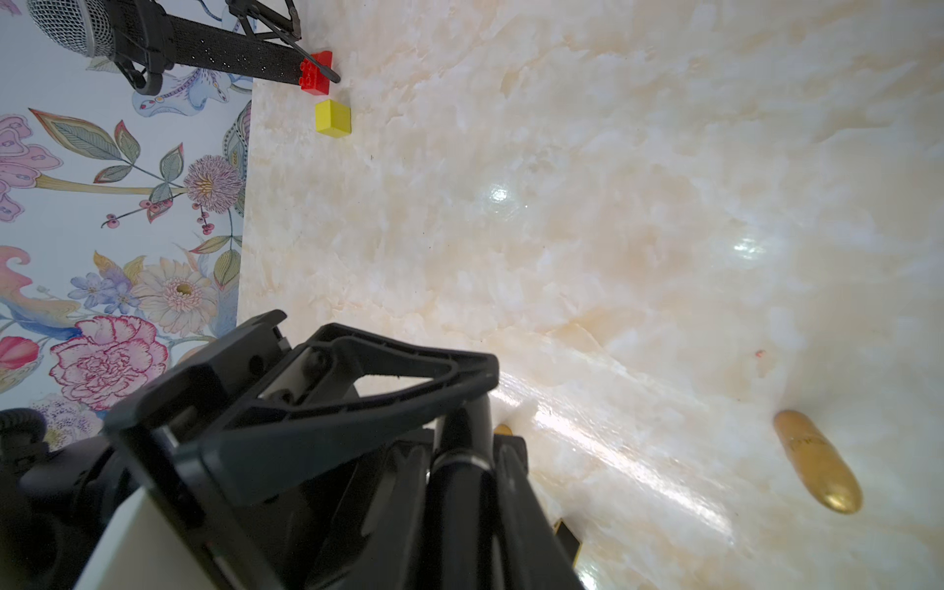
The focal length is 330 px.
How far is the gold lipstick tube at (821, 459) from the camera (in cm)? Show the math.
True size ≈ 2.2 cm
Edges: (798, 476), (835, 449)
Size in the image = √((835 − 798)² + (476 − 449)²) = 46 px
Depth = focal length × true size / size in the image = 330 × 2.2 / 46 = 15.8 cm
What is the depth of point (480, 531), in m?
0.067
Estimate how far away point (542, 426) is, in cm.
28.3
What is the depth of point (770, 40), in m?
0.191
